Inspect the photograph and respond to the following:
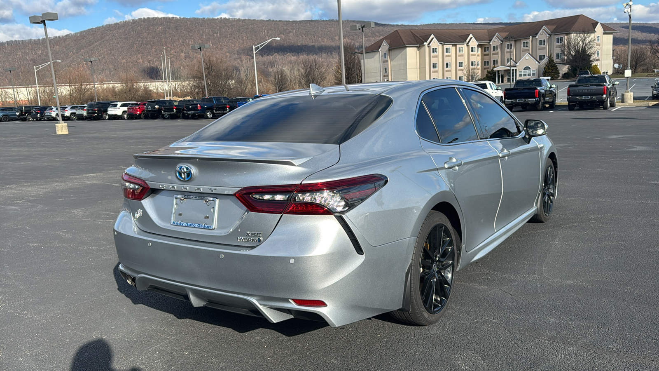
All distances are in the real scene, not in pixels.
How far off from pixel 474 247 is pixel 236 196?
205 cm

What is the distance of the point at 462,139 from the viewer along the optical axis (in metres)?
4.27

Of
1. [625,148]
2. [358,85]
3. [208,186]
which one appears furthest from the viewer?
[625,148]

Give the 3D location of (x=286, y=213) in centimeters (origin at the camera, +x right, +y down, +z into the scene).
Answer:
(-23, 15, 293)

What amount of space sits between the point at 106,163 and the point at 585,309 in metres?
13.4

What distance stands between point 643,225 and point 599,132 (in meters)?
12.9

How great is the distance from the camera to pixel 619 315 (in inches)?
148

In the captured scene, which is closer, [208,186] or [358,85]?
[208,186]

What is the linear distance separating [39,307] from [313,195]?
2792 mm

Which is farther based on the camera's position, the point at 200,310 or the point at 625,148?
the point at 625,148

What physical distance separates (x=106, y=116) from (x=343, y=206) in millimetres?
59148

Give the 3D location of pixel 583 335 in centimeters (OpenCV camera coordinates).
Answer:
(160, 95, 347)

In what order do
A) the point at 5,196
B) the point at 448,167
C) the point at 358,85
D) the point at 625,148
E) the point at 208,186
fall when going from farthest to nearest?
the point at 625,148 > the point at 5,196 > the point at 358,85 > the point at 448,167 > the point at 208,186

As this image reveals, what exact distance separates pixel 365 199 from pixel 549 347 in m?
1.48

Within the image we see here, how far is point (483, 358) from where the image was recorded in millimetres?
3232

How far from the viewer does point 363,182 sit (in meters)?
3.07

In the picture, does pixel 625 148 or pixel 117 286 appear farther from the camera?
pixel 625 148

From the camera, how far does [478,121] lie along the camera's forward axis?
4.67m

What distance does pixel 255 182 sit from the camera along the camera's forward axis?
2996 mm

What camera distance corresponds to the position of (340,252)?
2.95 m

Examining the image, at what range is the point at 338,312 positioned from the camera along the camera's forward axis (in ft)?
9.95

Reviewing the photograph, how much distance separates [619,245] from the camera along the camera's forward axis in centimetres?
534

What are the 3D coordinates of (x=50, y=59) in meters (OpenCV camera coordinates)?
(-16.74, -7.56, 32.88)
